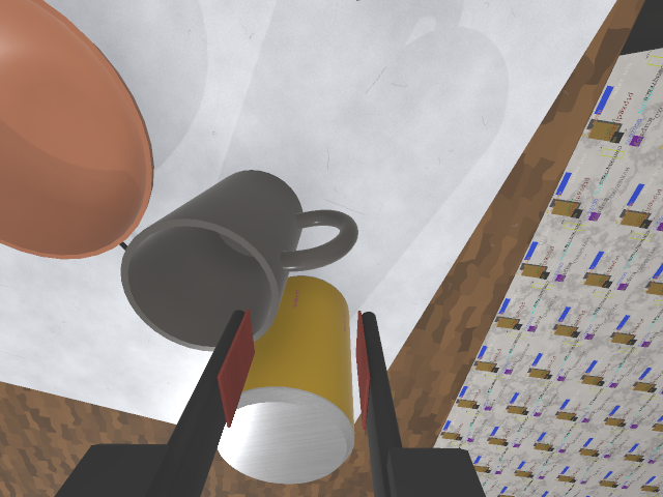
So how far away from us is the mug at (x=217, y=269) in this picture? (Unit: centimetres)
19.4cm
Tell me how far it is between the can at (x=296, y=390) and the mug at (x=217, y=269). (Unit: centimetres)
9.5cm
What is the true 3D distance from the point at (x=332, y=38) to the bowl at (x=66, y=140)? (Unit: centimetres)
17.8cm
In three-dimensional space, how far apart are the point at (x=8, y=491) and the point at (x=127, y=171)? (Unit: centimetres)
49.6cm
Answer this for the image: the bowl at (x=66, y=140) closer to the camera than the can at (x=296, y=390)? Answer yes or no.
no
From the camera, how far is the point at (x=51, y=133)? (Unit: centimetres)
19.0cm
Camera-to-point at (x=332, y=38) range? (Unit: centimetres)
16.8cm
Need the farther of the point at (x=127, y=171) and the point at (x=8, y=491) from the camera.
the point at (x=8, y=491)
